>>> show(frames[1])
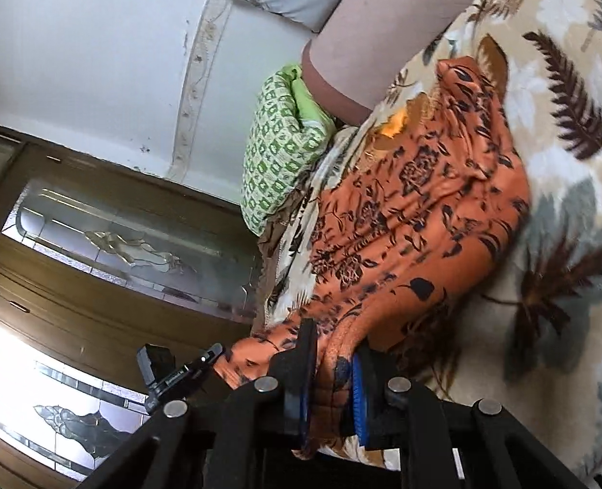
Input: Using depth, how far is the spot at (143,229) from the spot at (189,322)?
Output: ~49.0 cm
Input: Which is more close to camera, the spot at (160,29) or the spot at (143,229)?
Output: the spot at (160,29)
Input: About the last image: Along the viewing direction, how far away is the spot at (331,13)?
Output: ~59.7 cm
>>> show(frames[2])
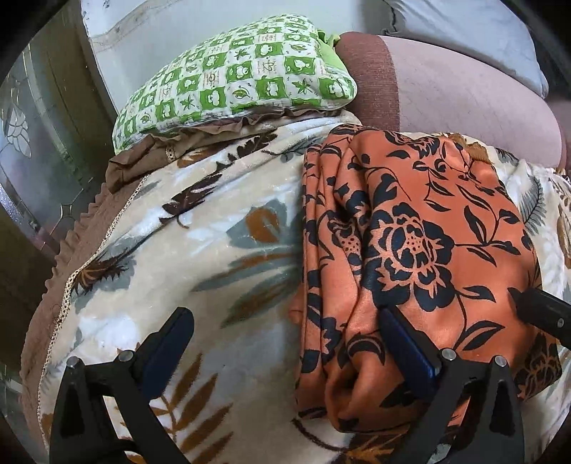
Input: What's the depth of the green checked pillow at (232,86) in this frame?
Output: ~26.5 cm
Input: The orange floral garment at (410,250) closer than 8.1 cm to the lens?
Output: no
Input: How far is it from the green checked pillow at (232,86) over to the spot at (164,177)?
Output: ~17.8 cm
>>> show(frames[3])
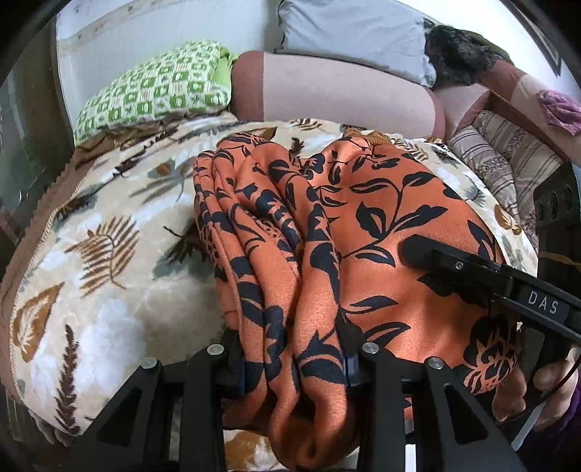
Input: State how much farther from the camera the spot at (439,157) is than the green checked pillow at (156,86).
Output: ~14.9 cm
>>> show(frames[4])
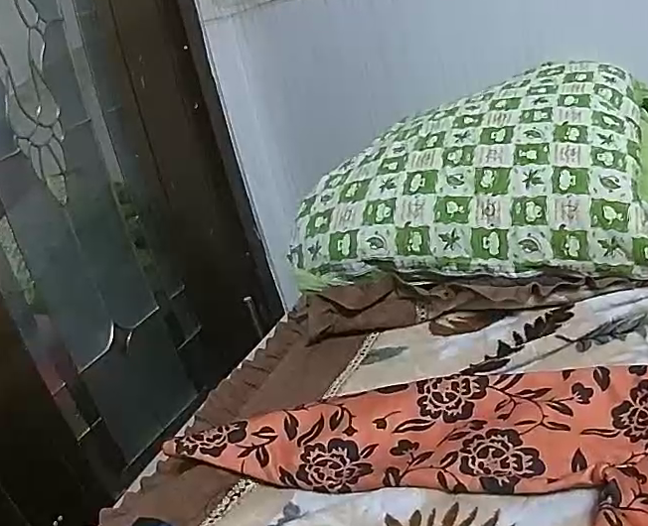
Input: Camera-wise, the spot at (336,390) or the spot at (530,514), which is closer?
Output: the spot at (530,514)
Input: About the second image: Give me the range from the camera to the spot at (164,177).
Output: ~29.4 cm
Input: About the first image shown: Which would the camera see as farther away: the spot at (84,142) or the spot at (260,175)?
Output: the spot at (84,142)
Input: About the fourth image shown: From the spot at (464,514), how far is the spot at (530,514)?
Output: ~5.3 cm
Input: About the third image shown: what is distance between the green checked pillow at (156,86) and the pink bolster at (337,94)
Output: ~49.4 cm
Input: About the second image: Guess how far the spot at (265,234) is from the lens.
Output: ~19.5 cm
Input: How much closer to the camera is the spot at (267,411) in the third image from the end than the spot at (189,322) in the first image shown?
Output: 106.7 cm
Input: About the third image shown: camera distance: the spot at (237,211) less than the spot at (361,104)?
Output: yes
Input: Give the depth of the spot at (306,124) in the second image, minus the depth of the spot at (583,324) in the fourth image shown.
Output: -32.3 cm
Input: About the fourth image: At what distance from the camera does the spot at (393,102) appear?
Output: ~111.7 cm
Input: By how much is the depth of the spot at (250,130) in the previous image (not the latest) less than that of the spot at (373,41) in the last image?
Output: 62.0 cm
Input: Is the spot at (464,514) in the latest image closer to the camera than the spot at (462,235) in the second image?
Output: no
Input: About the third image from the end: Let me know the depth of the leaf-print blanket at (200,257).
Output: ~19.2 cm
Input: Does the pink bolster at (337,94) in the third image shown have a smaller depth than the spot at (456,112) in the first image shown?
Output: no
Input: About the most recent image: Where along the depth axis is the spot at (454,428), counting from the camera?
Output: ~53.4 cm
